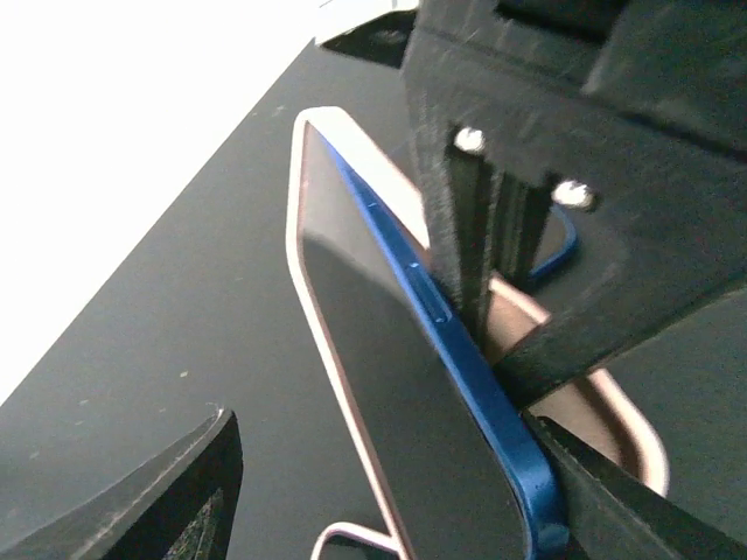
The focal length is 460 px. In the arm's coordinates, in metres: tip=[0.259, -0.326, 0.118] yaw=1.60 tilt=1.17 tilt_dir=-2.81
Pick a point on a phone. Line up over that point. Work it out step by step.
Phone: pixel (428, 405)
Going straight down, the gripper lands at: (553, 516)
Error right in the image ≈ 0.000 m
Error up in the image ≈ 0.015 m
Image right, in the arm's axes = (cos(yaw), sin(yaw)) = (cos(1.60), sin(1.60)) = (-0.029, 1.000)
Image up, in the arm's axes = (-sin(yaw), cos(yaw)) = (-1.000, -0.029)
Move = error right * image right + error up * image up = 0.000 * (-0.029, 1.000) + 0.015 * (-1.000, -0.029) = (-0.015, 0.000) m
Goal = tip + move = (0.259, -0.326) + (-0.015, 0.000) = (0.244, -0.326) m
Distance to move = sqrt((-0.015)^2 + 0.000^2) = 0.015 m
Lined up before moving (within 0.02 m)? 0.015 < 0.02, so yes
